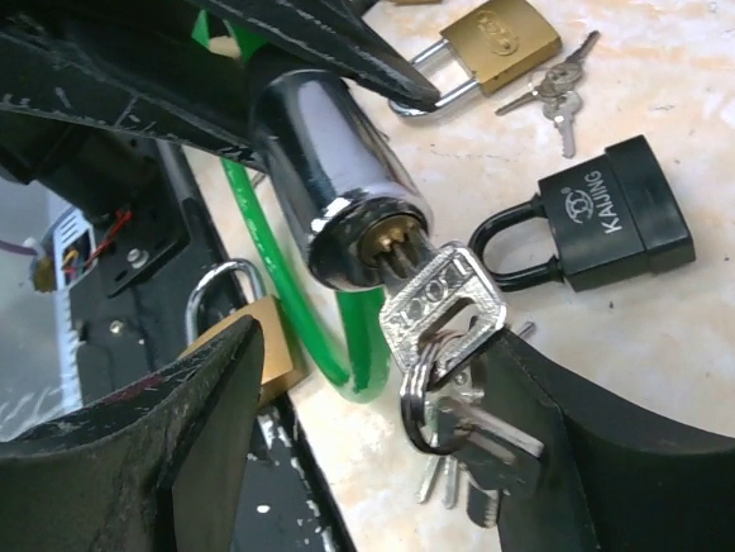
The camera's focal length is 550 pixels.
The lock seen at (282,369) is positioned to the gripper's left.
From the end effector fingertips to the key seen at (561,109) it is 19.1 centimeters.
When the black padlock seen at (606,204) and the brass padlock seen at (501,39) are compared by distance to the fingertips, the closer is the black padlock.
